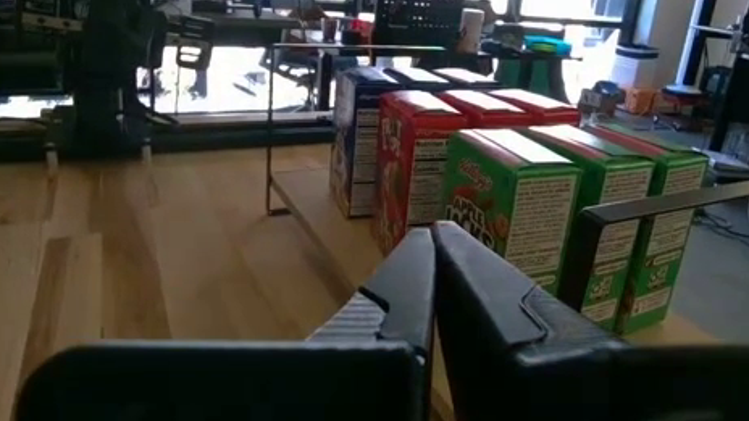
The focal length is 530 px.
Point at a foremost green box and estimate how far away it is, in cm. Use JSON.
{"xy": [678, 173], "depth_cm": 30.5}
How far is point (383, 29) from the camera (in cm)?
244.4
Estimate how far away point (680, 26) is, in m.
4.749
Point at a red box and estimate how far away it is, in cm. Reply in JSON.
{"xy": [420, 120], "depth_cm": 34.8}
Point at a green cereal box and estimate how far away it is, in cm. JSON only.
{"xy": [510, 181], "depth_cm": 26.9}
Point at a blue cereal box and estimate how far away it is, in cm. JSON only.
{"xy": [364, 81], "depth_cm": 43.4}
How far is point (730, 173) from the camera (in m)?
3.239
